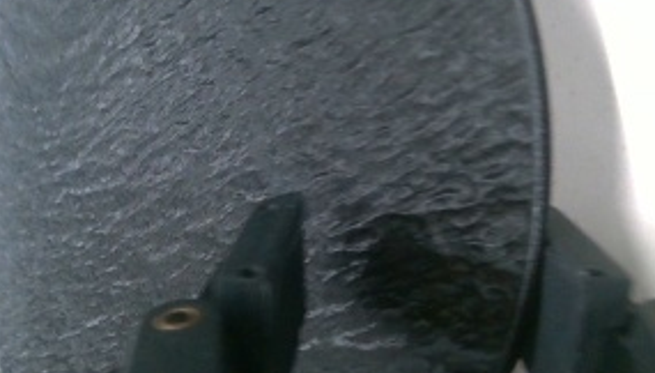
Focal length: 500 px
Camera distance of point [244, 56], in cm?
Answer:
Around 11.9 centimetres.
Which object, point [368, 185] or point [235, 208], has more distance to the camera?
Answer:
Point [235, 208].
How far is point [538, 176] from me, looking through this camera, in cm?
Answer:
Around 7.8 centimetres.
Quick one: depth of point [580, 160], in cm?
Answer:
Around 10.1 centimetres.
